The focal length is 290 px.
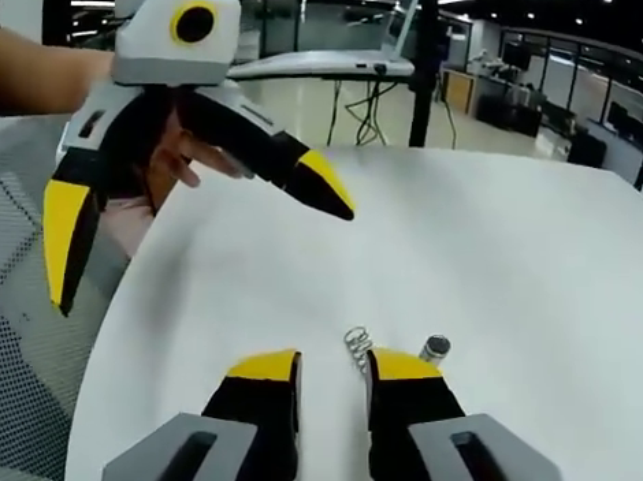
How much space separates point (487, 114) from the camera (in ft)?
12.888

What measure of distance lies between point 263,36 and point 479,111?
4.154m

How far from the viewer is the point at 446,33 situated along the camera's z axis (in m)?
4.225

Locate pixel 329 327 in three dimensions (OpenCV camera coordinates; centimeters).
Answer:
(0.5, 5.9, 19.1)

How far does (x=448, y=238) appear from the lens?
275 millimetres

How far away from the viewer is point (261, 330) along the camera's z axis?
0.187m

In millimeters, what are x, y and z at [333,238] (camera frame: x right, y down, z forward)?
(11, -2, 270)

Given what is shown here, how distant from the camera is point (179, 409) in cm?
13.4

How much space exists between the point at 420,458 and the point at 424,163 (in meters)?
0.445

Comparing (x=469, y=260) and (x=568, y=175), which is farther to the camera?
(x=568, y=175)

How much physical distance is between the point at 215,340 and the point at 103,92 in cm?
16.7

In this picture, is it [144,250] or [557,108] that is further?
[557,108]

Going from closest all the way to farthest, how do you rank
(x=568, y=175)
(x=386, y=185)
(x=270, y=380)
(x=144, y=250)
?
1. (x=270, y=380)
2. (x=144, y=250)
3. (x=386, y=185)
4. (x=568, y=175)

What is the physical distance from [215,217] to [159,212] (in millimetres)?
75

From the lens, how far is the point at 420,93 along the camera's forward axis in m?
0.505

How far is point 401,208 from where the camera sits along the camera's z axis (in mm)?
318

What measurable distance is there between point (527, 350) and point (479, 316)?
0.050 m

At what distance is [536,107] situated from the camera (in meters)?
3.668

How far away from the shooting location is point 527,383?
0.475ft

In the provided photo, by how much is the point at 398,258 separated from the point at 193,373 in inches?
7.40

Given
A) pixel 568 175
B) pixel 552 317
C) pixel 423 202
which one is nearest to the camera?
pixel 552 317

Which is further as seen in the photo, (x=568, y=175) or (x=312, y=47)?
(x=312, y=47)

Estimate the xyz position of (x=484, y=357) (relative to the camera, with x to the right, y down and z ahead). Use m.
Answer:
(0.113, 0.083, 0.167)
